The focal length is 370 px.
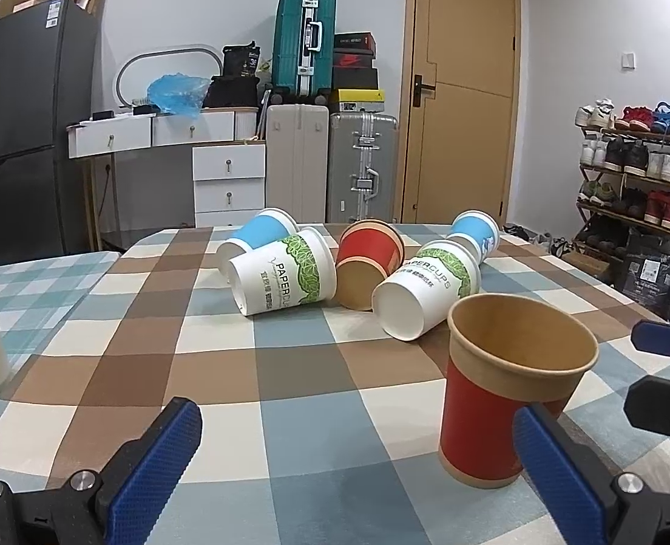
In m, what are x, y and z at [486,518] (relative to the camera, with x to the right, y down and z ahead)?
(0.067, 0.110, 0.132)

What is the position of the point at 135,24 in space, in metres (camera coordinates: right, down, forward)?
(-1.359, -1.683, 1.838)

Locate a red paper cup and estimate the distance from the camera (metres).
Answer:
(505, 392), 0.128 metres

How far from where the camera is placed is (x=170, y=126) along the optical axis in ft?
5.248

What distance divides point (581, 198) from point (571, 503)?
2481 mm

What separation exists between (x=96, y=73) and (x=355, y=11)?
5.919 ft

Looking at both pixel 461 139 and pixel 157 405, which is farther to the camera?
pixel 461 139

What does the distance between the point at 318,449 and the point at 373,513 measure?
5.0cm

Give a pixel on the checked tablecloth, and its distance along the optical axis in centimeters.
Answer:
(269, 459), 17.1 centimeters

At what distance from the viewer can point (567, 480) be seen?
6.5cm

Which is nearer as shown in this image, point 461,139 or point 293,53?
point 293,53

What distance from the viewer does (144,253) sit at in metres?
0.494

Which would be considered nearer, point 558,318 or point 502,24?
point 558,318

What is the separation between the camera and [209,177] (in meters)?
1.744

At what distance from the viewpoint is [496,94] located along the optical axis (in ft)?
8.423

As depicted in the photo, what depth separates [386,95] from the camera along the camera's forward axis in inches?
95.00

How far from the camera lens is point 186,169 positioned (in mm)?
2169

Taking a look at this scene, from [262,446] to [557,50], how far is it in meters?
3.207

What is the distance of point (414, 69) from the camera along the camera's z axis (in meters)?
2.384
